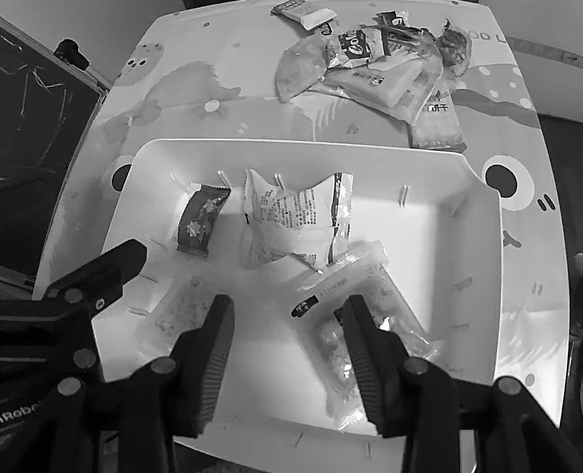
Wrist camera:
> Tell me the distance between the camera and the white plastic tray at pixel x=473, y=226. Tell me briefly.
I'd say 24.4 centimeters.
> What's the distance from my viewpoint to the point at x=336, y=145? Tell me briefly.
It's 24.2 centimeters away.
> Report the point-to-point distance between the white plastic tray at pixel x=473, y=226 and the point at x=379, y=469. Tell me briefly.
~20.7 centimeters
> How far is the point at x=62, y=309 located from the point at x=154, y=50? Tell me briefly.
That's roughly 55.8 centimeters.
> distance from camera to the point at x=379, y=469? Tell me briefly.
I'd say 18.7 centimeters.
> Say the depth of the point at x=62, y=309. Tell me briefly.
Depth: 8.8 centimeters.
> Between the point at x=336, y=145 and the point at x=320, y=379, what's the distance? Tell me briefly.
roughly 19.7 centimeters
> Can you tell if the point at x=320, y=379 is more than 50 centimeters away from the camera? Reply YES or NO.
NO
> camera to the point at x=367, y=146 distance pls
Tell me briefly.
Roughly 23.7 centimeters from the viewpoint.
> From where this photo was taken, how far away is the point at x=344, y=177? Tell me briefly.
About 27.4 centimeters.
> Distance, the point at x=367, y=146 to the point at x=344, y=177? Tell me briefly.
They're about 4.3 centimeters apart.
